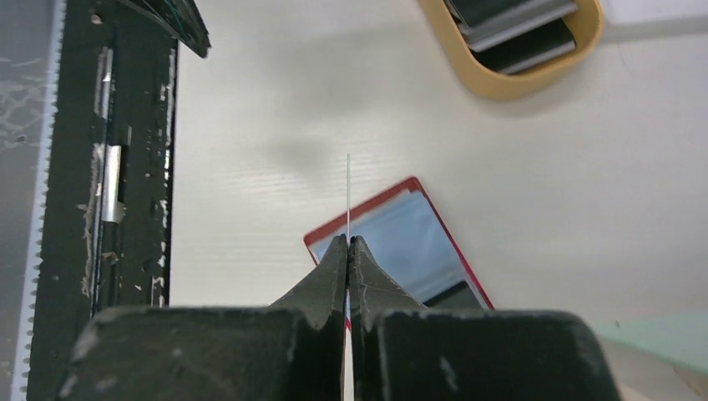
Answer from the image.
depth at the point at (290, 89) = 31.9 centimeters
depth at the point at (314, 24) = 32.8 centimeters
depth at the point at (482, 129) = 29.4 centimeters
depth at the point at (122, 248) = 30.8 centimeters
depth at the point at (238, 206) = 30.5 centimeters
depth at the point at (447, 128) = 29.7 centimeters
